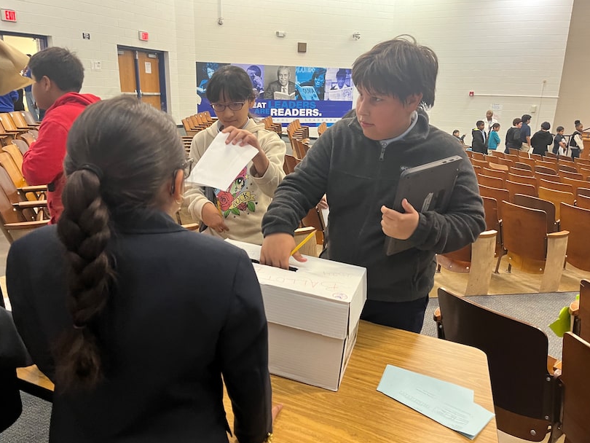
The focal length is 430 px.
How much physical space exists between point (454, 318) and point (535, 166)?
20.6 ft

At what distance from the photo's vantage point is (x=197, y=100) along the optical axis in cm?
1037

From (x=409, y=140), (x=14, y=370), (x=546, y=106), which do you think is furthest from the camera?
(x=546, y=106)

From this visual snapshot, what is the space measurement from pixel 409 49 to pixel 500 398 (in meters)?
1.15

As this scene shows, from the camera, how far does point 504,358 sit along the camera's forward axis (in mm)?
1376

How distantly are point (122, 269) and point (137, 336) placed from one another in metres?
0.10

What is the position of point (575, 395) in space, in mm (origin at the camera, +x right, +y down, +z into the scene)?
(804, 498, 1237)

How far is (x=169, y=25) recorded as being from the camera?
30.1ft

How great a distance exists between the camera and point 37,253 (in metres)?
0.65

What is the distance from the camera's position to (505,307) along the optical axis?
2.96 metres

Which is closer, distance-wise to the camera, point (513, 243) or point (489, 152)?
point (513, 243)

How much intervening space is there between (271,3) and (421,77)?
10932 millimetres

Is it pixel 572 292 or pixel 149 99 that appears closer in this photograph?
pixel 572 292

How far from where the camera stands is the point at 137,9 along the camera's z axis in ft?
26.4

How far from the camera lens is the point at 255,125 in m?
1.70

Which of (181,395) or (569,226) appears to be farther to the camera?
(569,226)

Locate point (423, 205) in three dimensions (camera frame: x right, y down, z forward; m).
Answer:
(0.33, -0.04, 1.12)

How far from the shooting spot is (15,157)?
142 inches

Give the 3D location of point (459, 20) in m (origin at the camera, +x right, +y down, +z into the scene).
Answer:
(4.30, -5.25, 11.23)

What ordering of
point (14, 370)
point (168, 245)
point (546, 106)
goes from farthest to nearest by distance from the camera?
point (546, 106) → point (14, 370) → point (168, 245)

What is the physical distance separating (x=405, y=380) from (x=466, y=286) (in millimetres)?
2532

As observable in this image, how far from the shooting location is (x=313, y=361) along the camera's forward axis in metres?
0.99

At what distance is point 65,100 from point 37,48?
242 inches
